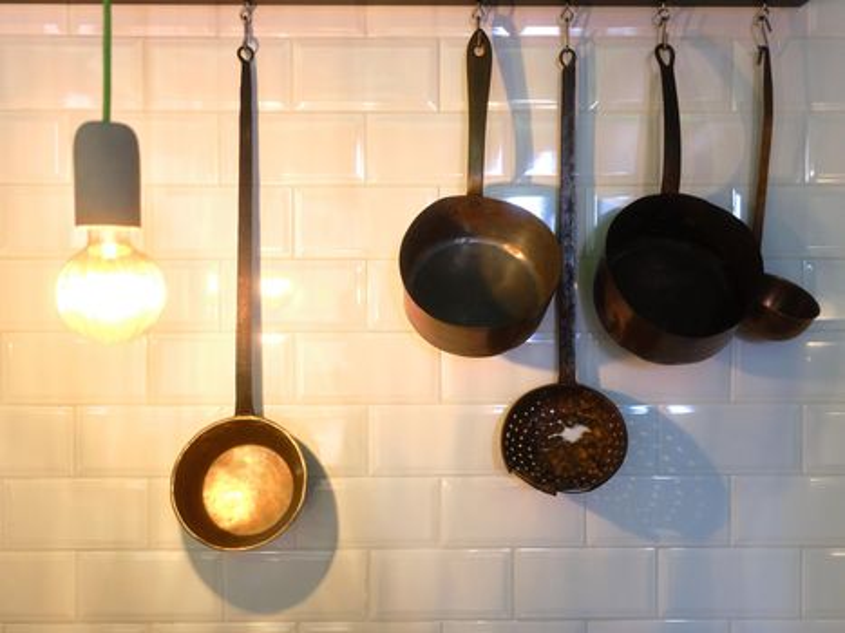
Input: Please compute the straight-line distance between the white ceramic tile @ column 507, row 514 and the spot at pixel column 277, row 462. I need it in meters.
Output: Roughly 0.24 m
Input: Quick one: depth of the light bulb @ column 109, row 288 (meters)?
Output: Roughly 1.10 m
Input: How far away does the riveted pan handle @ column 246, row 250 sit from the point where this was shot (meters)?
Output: Roughly 1.24 m
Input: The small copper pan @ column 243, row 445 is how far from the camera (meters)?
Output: Roughly 1.27 m
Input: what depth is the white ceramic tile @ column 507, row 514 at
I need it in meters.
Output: Roughly 1.28 m
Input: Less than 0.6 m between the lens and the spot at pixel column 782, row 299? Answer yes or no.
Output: No
